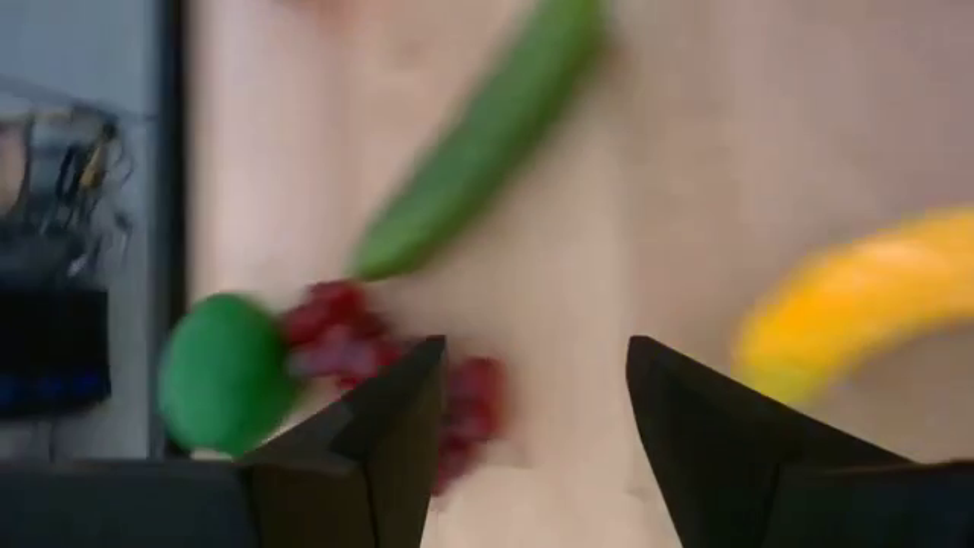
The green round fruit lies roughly 19.1 cm from the fingertips.
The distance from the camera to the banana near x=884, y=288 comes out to 13.9 cm.
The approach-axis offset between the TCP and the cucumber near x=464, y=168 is 11.1 cm.
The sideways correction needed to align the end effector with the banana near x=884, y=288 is 10.2 cm right.
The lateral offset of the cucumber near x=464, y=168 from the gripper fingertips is 2.1 cm left.
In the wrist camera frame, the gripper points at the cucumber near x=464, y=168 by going up.
